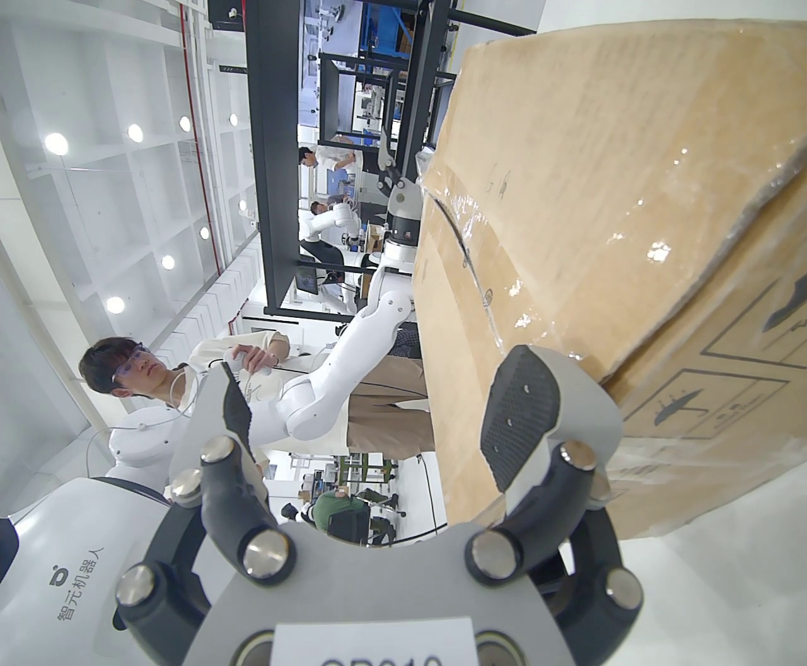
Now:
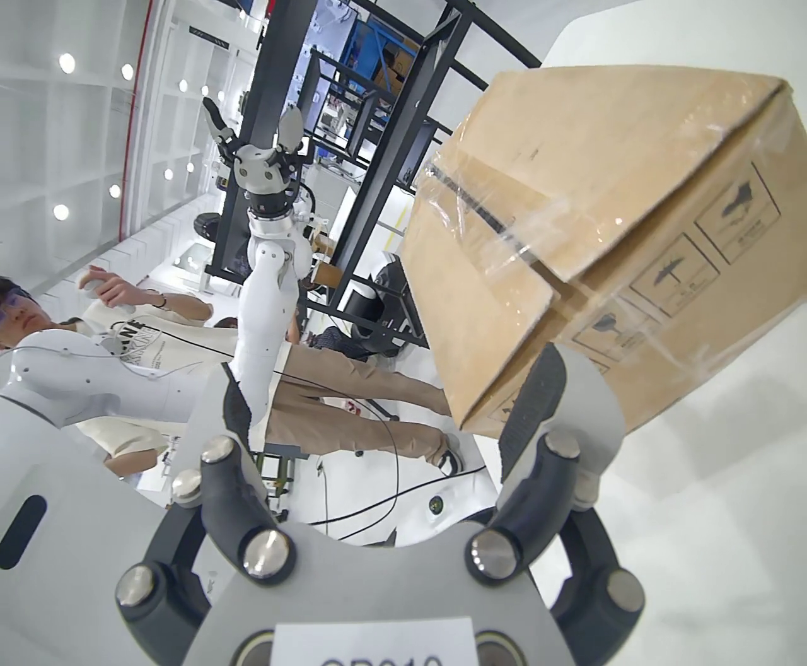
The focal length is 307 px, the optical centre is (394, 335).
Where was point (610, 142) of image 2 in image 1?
[573, 186]
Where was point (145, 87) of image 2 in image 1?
[203, 133]
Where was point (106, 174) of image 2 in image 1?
[194, 219]
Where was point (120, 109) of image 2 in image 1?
[188, 159]
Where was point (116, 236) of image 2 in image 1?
[216, 271]
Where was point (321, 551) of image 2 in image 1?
on the gripper
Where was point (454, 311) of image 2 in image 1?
[446, 389]
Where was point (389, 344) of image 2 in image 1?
hidden
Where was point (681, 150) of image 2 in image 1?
[668, 229]
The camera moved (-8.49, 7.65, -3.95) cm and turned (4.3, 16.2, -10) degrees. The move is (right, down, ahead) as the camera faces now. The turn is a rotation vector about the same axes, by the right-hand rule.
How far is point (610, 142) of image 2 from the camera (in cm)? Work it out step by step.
In image 1: (573, 186)
Lens distortion: too large to triangulate
Depth ~ 16.3 cm
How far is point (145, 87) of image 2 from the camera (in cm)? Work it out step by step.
In image 1: (203, 133)
Lens distortion: too large to triangulate
Depth ~ 363.9 cm
